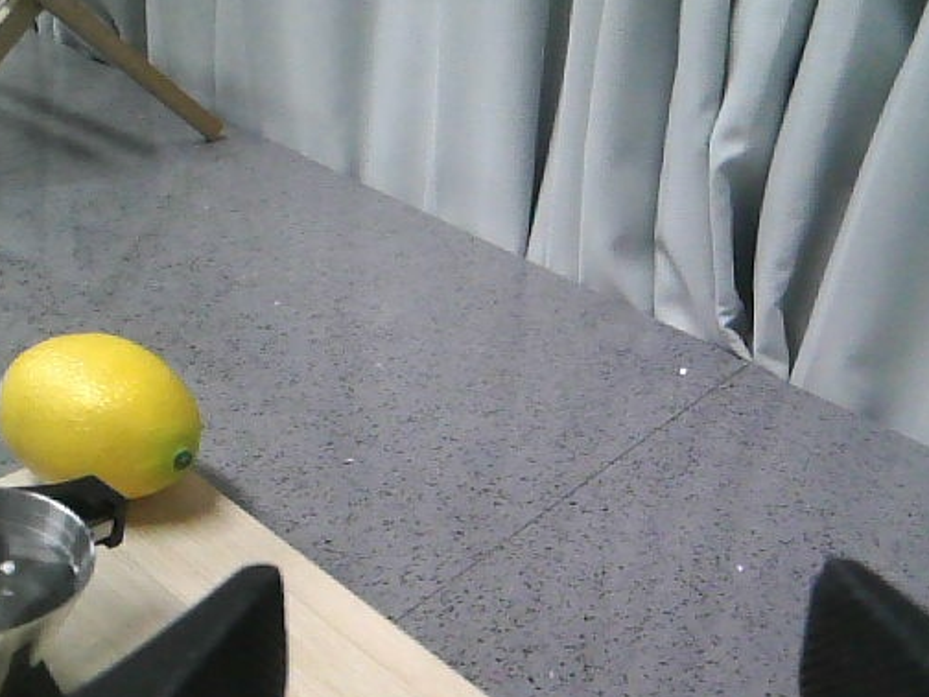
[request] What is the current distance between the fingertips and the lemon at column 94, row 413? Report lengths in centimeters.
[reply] Around 28.9 cm
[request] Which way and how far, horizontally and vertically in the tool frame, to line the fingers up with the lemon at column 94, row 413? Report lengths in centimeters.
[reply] Left: 17.4 cm, down: 6.2 cm
